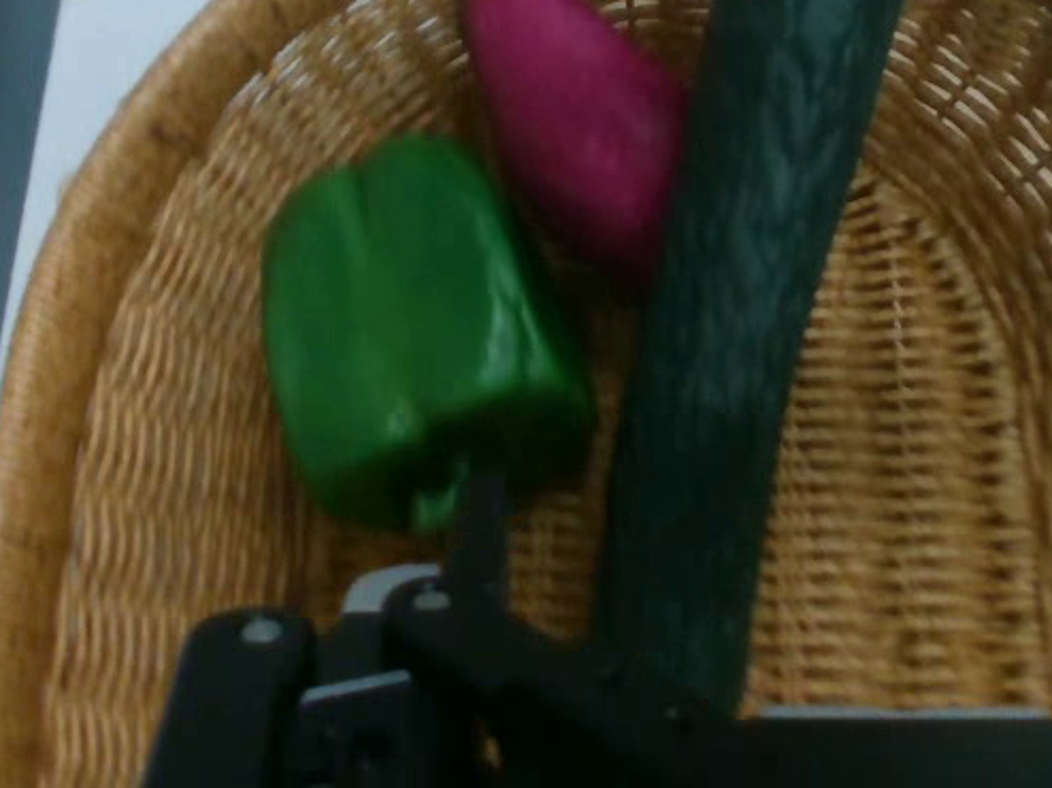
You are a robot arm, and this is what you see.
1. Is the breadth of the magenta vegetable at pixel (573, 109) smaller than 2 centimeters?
No.
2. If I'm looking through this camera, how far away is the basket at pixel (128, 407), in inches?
11.5 inches or so.
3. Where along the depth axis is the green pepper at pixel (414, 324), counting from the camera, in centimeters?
It's about 27.1 centimeters away.
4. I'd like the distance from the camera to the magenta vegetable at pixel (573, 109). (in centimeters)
Roughly 28.8 centimeters.
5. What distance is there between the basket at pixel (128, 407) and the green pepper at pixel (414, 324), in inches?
It's about 2.8 inches.
